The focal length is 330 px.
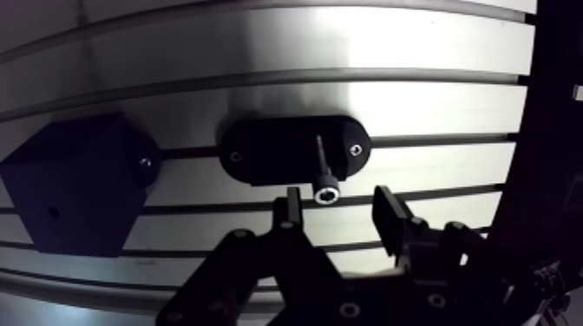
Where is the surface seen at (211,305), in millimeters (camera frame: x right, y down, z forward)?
(-20, 42, 92)

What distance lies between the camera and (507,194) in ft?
0.979

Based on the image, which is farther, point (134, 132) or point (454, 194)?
point (454, 194)

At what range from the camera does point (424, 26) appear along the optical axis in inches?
7.47

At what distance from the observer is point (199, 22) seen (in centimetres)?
18.9

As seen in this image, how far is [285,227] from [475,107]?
0.182m

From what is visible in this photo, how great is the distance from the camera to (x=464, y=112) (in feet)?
0.717

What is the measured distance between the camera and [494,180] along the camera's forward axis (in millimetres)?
248

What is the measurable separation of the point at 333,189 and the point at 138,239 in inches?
7.45

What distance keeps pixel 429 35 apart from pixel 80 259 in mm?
373

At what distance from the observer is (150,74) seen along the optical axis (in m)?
0.204

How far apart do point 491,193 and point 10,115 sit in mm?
435

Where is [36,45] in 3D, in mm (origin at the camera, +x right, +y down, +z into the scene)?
(-185, -93, 192)

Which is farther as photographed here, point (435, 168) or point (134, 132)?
point (435, 168)

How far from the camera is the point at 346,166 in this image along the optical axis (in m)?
0.222

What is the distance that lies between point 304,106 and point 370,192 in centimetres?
8.7

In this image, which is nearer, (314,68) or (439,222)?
(314,68)

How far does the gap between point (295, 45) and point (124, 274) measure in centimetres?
27.1

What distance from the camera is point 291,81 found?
21.3 centimetres

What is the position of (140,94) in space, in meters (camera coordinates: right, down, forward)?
(-0.098, -0.051, 0.217)

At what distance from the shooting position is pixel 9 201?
0.845 ft

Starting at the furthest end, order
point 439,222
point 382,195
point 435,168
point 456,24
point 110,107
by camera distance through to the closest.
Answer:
point 439,222, point 435,168, point 110,107, point 456,24, point 382,195

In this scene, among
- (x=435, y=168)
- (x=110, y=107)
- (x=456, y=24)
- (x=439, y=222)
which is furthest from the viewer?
(x=439, y=222)
